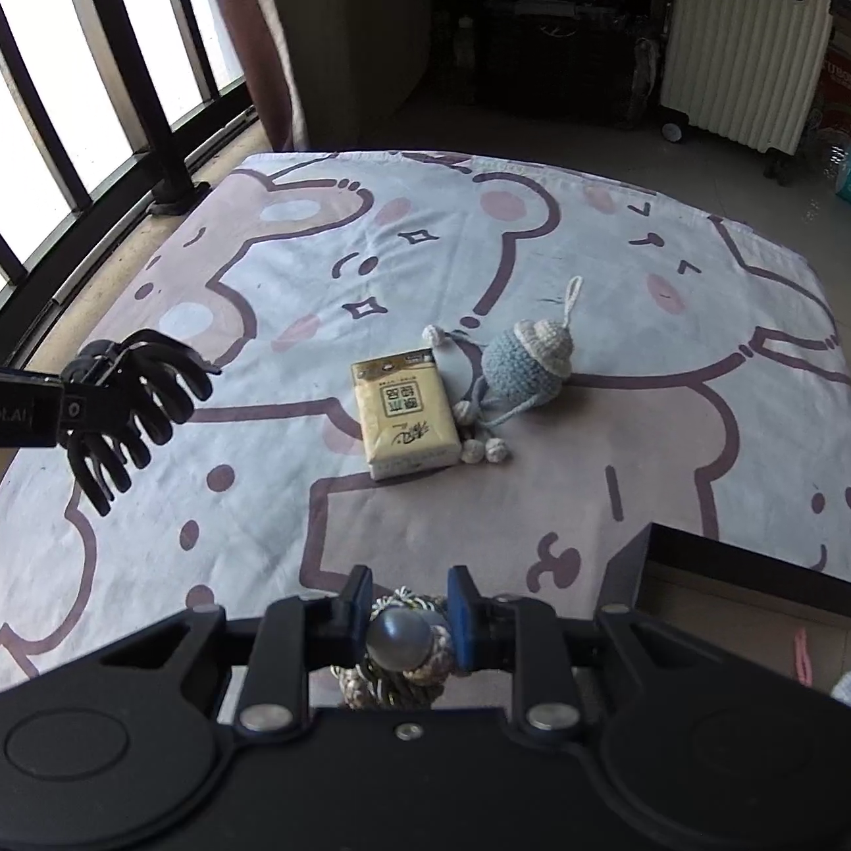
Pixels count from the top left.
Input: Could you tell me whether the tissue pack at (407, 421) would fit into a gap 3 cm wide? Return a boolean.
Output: False
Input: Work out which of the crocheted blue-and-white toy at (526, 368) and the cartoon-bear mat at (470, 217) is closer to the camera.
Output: The crocheted blue-and-white toy
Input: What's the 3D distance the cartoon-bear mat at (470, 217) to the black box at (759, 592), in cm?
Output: Approx. 39.1 cm
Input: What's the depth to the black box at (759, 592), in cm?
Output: Approx. 22.0 cm
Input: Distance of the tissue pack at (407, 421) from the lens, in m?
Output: Approx. 0.288 m
